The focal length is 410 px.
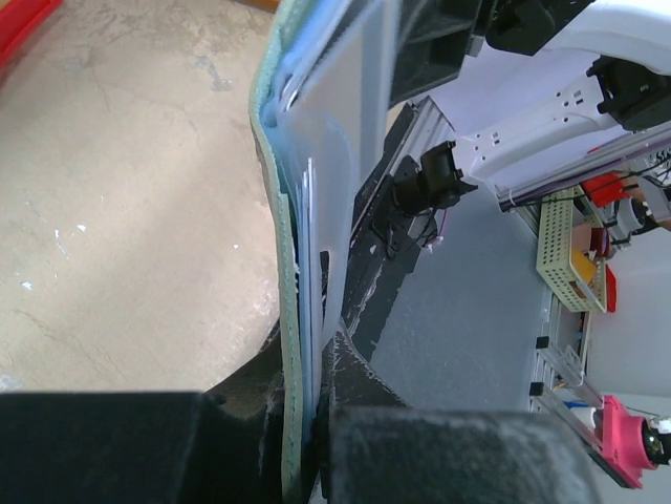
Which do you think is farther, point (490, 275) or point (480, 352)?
point (490, 275)

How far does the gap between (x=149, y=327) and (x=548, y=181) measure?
84.3cm

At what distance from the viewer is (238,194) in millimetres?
526

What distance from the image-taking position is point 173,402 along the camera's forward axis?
0.034 m

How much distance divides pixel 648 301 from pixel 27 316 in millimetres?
3394

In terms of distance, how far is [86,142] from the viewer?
426 millimetres

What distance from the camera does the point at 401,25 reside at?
152mm

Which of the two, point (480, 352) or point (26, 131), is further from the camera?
point (480, 352)

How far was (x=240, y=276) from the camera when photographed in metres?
0.498

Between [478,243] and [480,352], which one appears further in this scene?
[478,243]

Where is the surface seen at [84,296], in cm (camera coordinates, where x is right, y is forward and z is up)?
(-24.7, 38.8, -3.9)

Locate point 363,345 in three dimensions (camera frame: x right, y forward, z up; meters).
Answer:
(0.032, 0.583, -0.129)

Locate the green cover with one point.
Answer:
(276, 221)

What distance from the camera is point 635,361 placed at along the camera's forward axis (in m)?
2.568

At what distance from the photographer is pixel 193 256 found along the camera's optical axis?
46.8 centimetres

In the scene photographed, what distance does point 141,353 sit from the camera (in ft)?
1.335

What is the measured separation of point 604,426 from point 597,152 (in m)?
0.616

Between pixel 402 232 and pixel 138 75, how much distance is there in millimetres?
445
